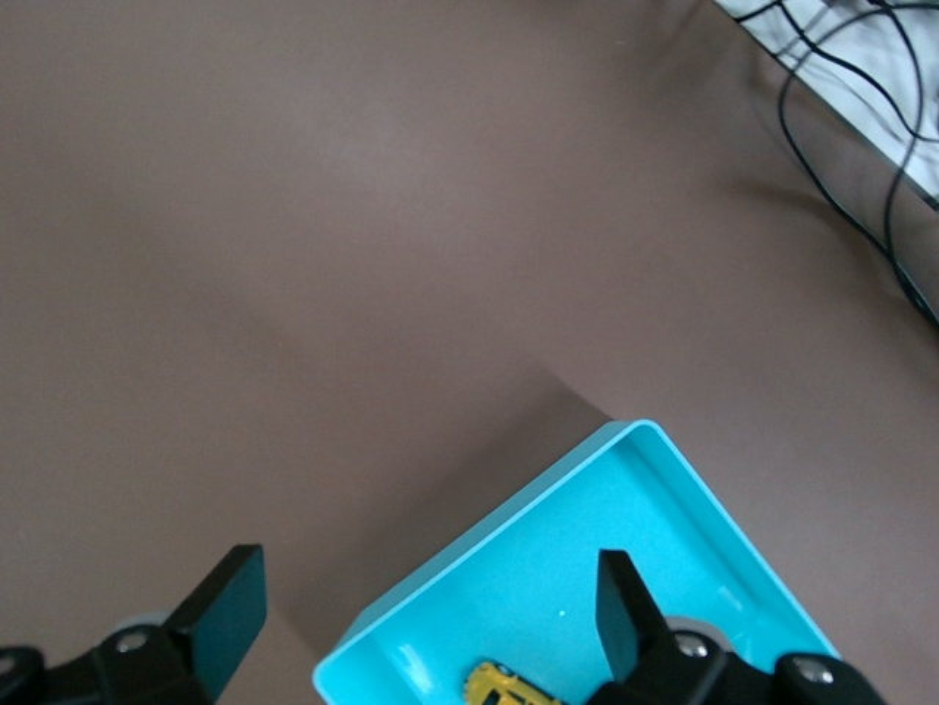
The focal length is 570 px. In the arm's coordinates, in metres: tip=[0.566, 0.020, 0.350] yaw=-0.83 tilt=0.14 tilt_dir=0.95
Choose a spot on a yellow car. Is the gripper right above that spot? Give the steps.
Yellow car: pixel (493, 683)
Where the gripper would land: (469, 430)
Offset right in the picture ≈ 0.020 m
Offset up in the picture ≈ -0.219 m
Picture right, in the arm's axes = (cos(yaw), sin(yaw)) = (cos(-0.83), sin(-0.83)) = (0.675, -0.738)
Picture up, in the arm's axes = (-sin(yaw), cos(yaw)) = (0.738, 0.675)
Move = offset right × picture right + offset up × picture up = 0.020 × (0.675, -0.738) + (-0.219) × (0.738, 0.675) = (-0.148, -0.163) m
Goal = tip + move = (0.566, 0.020) + (-0.148, -0.163) = (0.418, -0.143) m
Distance to move = √((-0.148)² + (-0.163)²) = 0.220 m
Lined up (within 0.02 m)? 0.220 ≥ 0.02, so no
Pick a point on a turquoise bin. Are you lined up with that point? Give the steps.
Turquoise bin: pixel (506, 595)
Where the gripper would land: (469, 430)
Offset right in the picture ≈ 0.032 m
Offset up in the picture ≈ -0.151 m
Picture right, in the arm's axes = (cos(yaw), sin(yaw)) = (cos(-0.83), sin(-0.83)) = (0.675, -0.738)
Picture up, in the arm's axes = (-sin(yaw), cos(yaw)) = (0.738, 0.675)
Move = offset right × picture right + offset up × picture up = 0.032 × (0.675, -0.738) + (-0.151) × (0.738, 0.675) = (-0.090, -0.126) m
Goal = tip + move = (0.566, 0.020) + (-0.090, -0.126) = (0.476, -0.106) m
Distance to move = √((-0.090)² + (-0.126)²) = 0.155 m
Lined up (within 0.02 m)? 0.155 ≥ 0.02, so no
